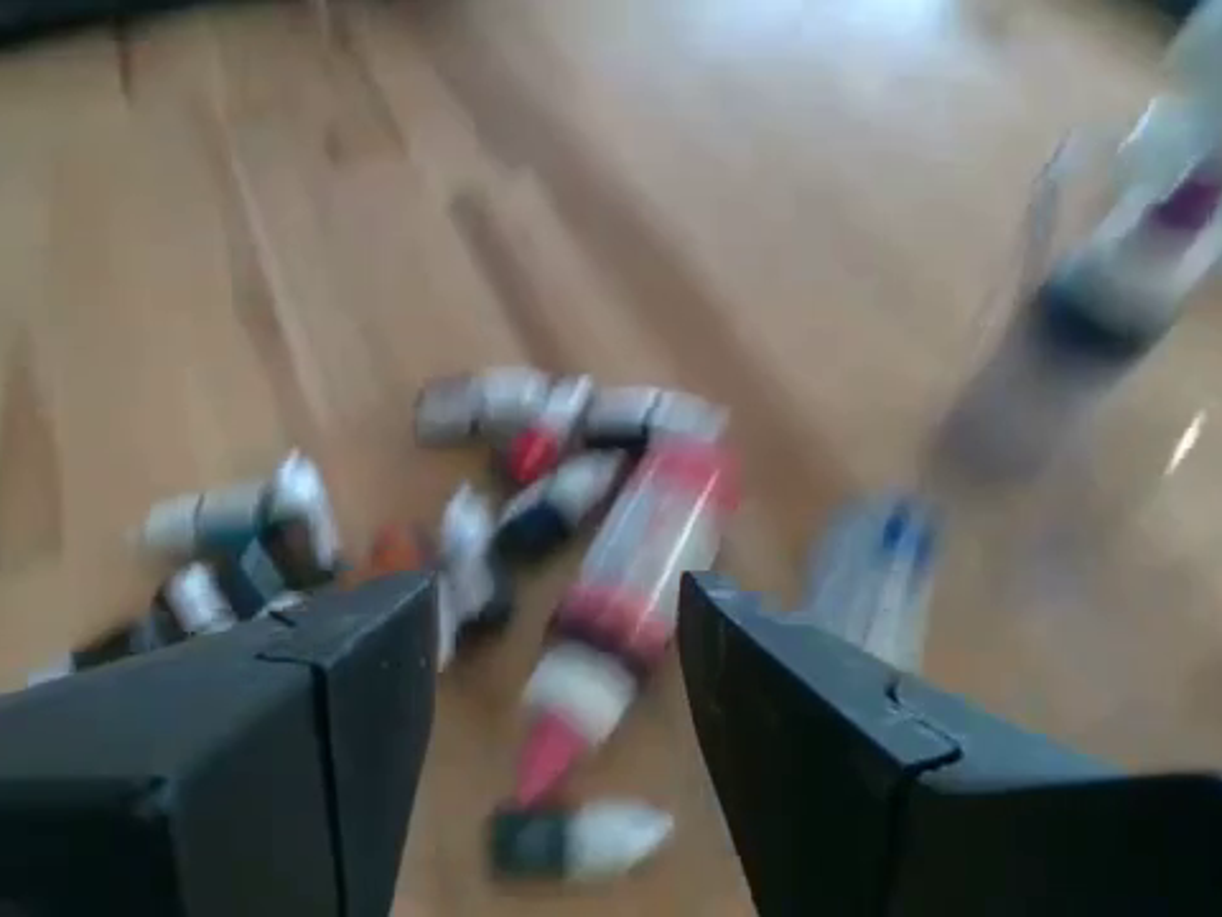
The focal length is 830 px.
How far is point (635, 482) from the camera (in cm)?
26.0
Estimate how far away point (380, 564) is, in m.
0.268
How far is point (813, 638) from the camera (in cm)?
8.3
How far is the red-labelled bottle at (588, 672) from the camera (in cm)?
25.2
